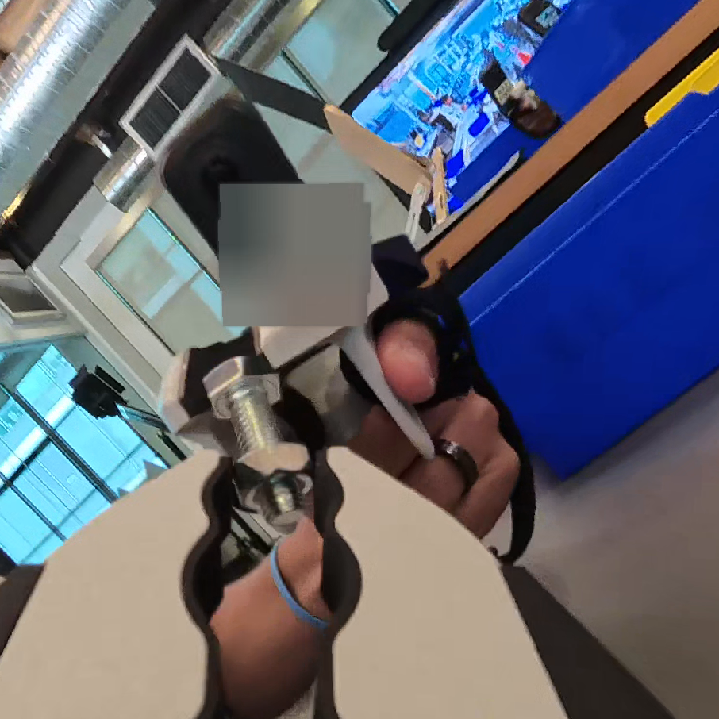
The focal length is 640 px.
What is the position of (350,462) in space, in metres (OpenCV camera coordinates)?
(-0.002, 0.020, 0.118)

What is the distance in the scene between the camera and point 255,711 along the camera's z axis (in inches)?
15.13

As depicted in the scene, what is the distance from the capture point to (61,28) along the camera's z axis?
3.201m

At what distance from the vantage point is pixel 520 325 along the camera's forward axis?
0.351 meters

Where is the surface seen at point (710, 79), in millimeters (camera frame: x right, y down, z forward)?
(267, -203, 611)

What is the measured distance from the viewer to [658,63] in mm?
771

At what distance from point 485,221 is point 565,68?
31.9 centimetres

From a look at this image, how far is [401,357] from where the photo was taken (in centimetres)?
17.1

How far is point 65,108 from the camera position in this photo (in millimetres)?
3450

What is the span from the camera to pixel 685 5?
0.900 meters

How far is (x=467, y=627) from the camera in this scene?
80 mm

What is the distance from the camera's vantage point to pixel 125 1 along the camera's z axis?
3274 millimetres

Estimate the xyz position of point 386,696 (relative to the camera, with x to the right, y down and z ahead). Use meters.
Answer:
(0.003, 0.039, 0.068)
